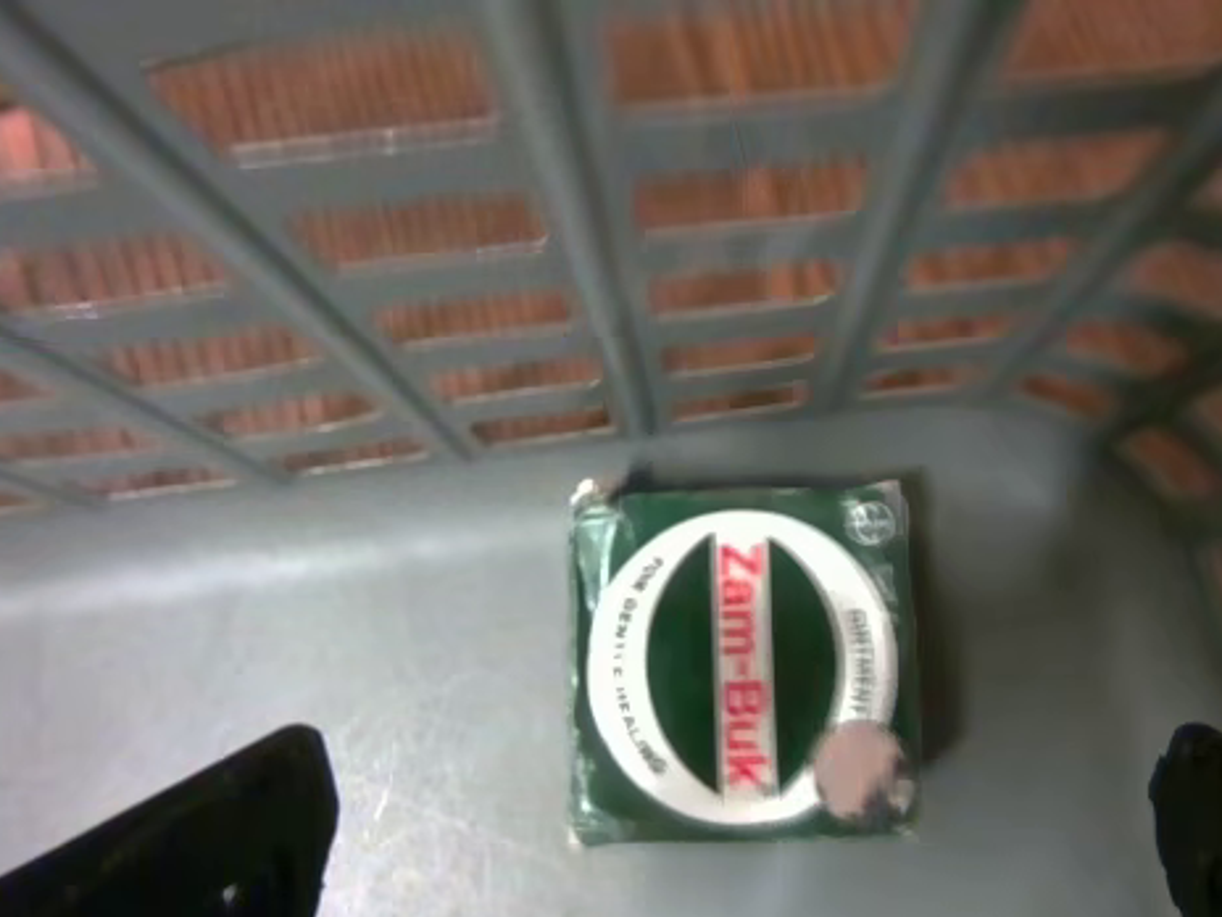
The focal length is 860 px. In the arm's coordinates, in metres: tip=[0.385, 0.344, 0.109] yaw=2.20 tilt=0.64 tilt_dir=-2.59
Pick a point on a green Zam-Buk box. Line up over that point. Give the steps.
Green Zam-Buk box: pixel (743, 657)
Spot straight below the gripper: (711, 725)
Gap right in the image ≈ 0.006 m
Gap up in the image ≈ 0.012 m
Image right, in the arm's axes = (cos(yaw), sin(yaw)) = (cos(2.20), sin(2.20)) = (-0.589, 0.808)
Image up, in the arm's axes = (-sin(yaw), cos(yaw)) = (-0.808, -0.589)
Move = gap right * image right + gap up * image up = 0.006 * (-0.589, 0.808) + 0.012 * (-0.808, -0.589) = (-0.013, -0.002) m
New position = tip + move = (0.385, 0.344) + (-0.013, -0.002) = (0.372, 0.342) m
Distance to move = sqrt((-0.013)^2 + (-0.002)^2) = 0.013 m
Lined up already (within 0.02 m)? 0.013 < 0.02, so yes
